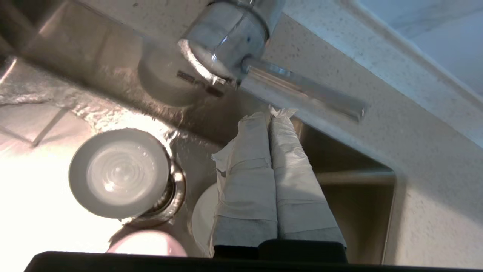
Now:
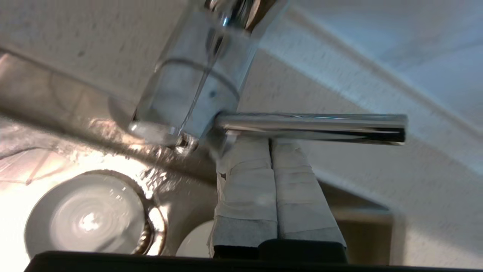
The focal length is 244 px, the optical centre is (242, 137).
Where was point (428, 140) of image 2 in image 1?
[433, 110]
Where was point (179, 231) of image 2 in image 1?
[197, 187]
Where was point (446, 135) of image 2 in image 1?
[451, 105]
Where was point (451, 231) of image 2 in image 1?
[449, 194]
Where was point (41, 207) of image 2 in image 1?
[78, 159]
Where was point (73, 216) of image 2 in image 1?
[106, 168]
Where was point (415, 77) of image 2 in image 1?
[424, 43]
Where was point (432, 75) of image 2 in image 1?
[440, 42]
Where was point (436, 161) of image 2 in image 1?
[440, 130]
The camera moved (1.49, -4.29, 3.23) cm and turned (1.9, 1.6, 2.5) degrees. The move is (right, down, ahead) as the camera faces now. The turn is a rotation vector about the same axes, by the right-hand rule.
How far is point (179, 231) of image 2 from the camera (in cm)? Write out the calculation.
Match in image 1: (197, 187)
Lens distortion: small
With the camera's turn undone = (197, 187) rotated by (-1.9, -1.6, -2.5) degrees = (192, 198)
Shift in y = 198 − 231 = -33 px
Pixels from centre = 198 − 137 = 61 px
Depth = (focal length × move down − pixels from centre × move ahead) / shift = (244 × (-4.29) − 61 × 3.23) / (-33) = (-1046.76 − 197.03) / (-33) = -1243.79 / (-33) = 37.7 cm
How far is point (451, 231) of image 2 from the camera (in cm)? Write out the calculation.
Match in image 1: (449, 194)
Lens distortion: small
With the camera's turn undone = (449, 194) rotated by (-1.9, -1.6, -2.5) degrees = (441, 192)
Shift in y = 192 − 231 = -39 px
Pixels from centre = 192 − 137 = 55 px
Depth = (focal length × move down − pixels from centre × move ahead) / shift = (244 × (-4.29) − 55 × 3.23) / (-39) = (-1046.76 − 177.65) / (-39) = -1224.41 / (-39) = 31.4 cm
